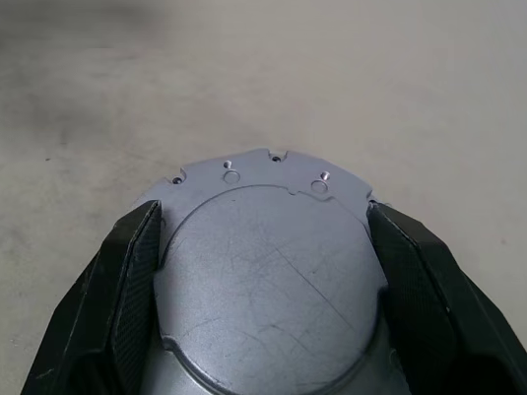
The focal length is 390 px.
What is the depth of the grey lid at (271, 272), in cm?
9.1
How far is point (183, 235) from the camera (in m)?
0.096
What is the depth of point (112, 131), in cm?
14.9
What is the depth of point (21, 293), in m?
0.115
